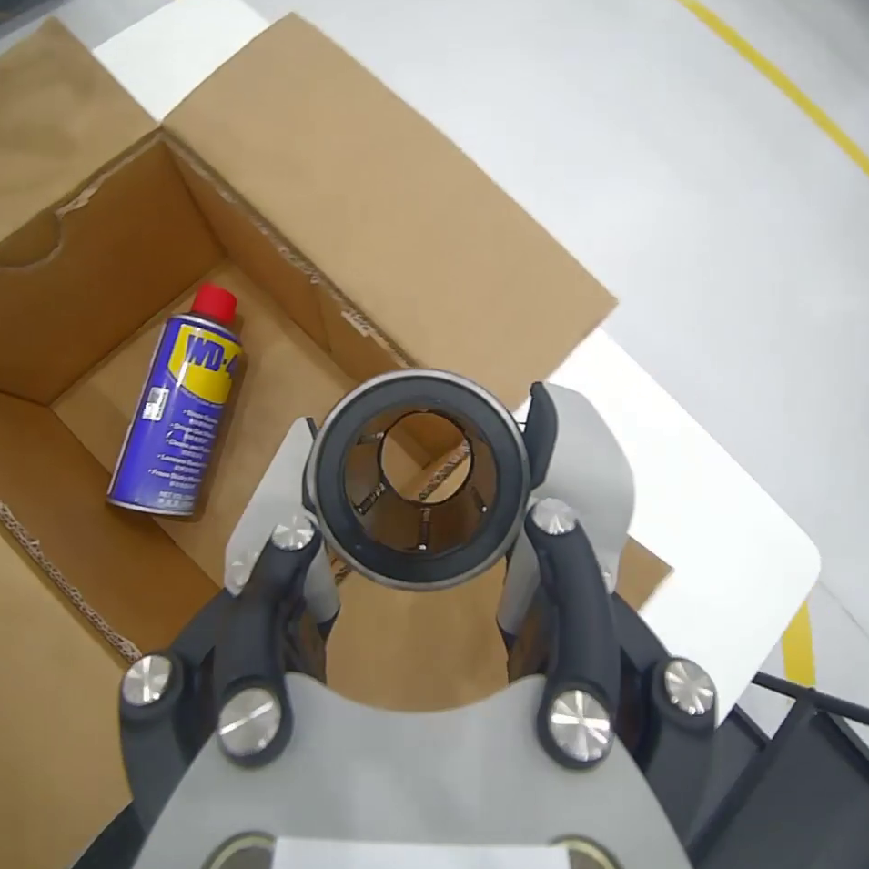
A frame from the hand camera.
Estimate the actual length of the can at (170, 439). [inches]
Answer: 7.6 in
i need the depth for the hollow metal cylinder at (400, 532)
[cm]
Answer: 11.0 cm
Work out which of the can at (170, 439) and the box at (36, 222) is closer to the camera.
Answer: the box
